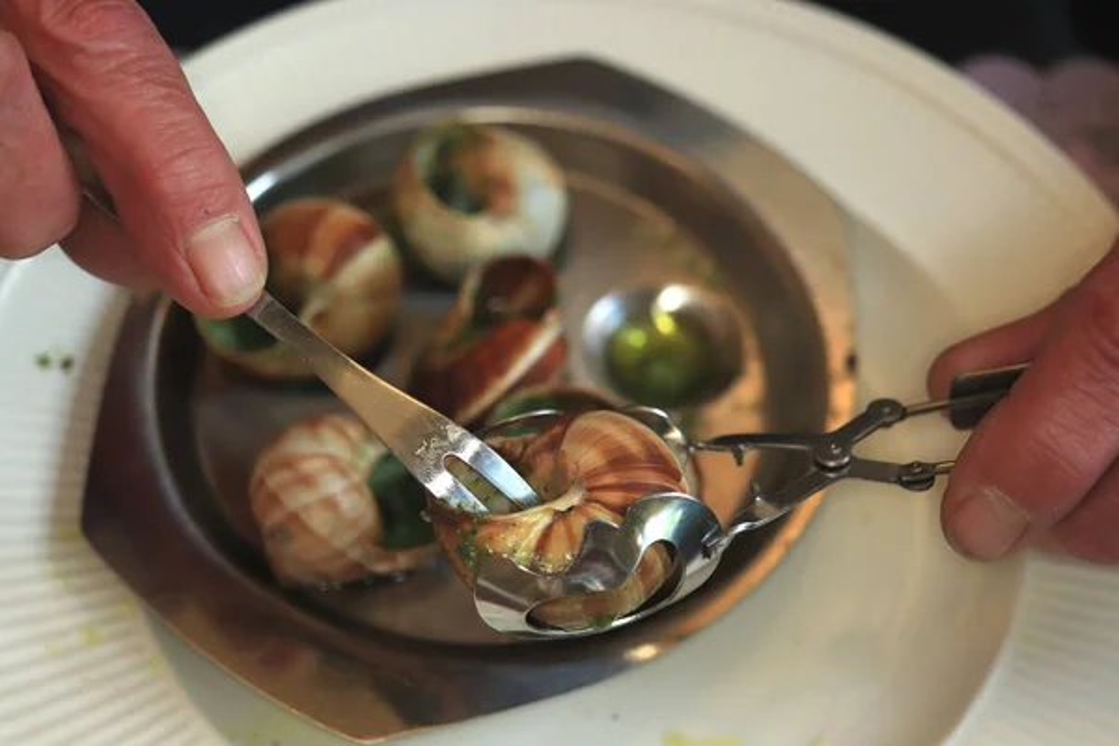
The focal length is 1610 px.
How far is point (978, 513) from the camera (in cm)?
26.9
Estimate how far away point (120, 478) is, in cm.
29.5
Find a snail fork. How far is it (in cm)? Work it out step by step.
Location: (366, 390)
Endpoints: (56, 125), (530, 506)
Apparent size = √((530 - 56)² + (506 - 125)²) = 608 px
True size ≈ 10.1 cm
Distance from the camera = focal length · true size / apparent size = 1610 · 10.1 / 608 = 26.7 cm
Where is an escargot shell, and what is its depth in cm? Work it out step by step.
Location: (571, 500)
Endpoints: (457, 571), (670, 452)
Apparent size = √((670 - 457)² + (571 - 452)²) = 244 px
True size ≈ 4.0 cm
Distance from the camera = focal length · true size / apparent size = 1610 · 4.0 / 244 = 26.4 cm
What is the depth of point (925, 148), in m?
0.34
